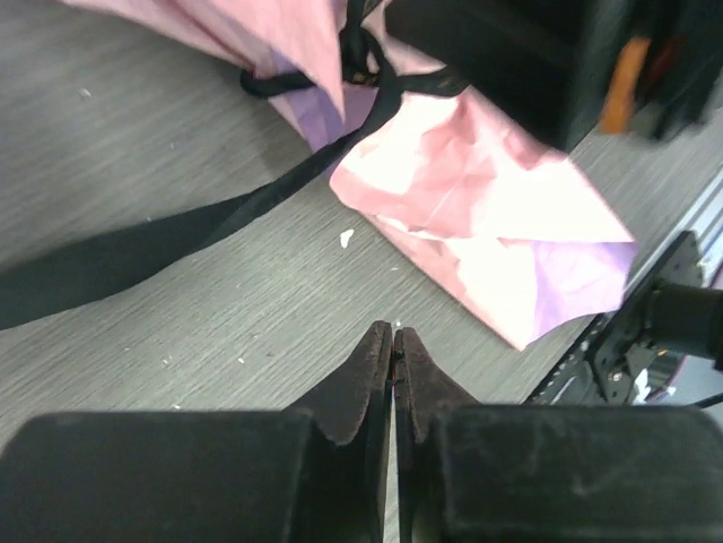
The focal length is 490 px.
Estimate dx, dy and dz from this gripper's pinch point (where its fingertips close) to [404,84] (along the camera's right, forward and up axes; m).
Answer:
(0.008, 0.045, 0.093)

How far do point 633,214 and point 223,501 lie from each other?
0.468 m

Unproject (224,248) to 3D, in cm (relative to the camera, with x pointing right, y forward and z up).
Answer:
(-6.3, 23.2, 1.1)

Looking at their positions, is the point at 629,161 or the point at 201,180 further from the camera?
the point at 629,161

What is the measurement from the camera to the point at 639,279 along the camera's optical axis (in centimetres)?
43.9

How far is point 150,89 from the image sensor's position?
20.8 centimetres

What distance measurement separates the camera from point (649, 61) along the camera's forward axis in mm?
100

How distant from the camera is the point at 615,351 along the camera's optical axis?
1.343 feet

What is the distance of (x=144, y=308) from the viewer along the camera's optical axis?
0.710 feet

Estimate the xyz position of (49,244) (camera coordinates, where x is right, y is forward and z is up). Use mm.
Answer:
(-120, 196, 10)

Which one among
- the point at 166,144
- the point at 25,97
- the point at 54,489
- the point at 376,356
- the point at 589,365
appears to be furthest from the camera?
the point at 589,365

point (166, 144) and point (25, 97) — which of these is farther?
point (166, 144)

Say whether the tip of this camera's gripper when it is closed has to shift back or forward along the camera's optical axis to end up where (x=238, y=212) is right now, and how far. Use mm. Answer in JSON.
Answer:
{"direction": "forward", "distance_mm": 72}

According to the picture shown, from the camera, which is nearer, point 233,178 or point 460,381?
point 233,178

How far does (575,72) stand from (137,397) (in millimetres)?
210

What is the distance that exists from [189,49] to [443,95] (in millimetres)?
110

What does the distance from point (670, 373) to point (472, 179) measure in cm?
38.3

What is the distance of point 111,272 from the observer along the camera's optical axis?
20.8cm

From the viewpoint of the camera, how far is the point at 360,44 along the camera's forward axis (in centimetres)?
18.4

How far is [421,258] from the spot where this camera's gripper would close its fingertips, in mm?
143

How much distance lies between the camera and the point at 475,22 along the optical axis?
131 millimetres

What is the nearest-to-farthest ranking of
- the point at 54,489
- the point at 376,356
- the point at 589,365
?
1. the point at 54,489
2. the point at 376,356
3. the point at 589,365

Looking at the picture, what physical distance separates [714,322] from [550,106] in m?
0.364

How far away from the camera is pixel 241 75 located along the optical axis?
0.224 metres

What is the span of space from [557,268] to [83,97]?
292mm

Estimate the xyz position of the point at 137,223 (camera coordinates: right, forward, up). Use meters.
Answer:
(-0.094, 0.212, 0.020)

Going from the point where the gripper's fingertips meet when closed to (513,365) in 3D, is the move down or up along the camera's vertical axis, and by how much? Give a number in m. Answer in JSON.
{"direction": "down", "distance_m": 0.051}
